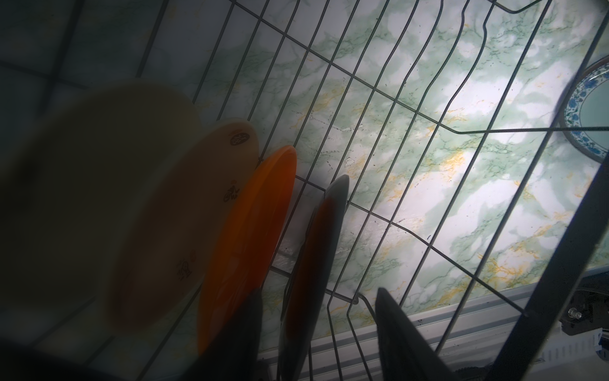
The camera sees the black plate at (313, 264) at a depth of 117 mm.
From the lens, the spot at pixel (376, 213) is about 263 mm away.
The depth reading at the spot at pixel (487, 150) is 269 mm.
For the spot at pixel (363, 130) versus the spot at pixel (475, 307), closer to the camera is the spot at pixel (363, 130).
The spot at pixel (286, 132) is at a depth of 242 mm.
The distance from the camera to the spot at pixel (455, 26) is 247 mm.
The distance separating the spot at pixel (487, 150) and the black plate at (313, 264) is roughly 273 mm.
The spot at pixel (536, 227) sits 288 mm from the camera.
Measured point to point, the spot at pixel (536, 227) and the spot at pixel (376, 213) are 224 mm apart.
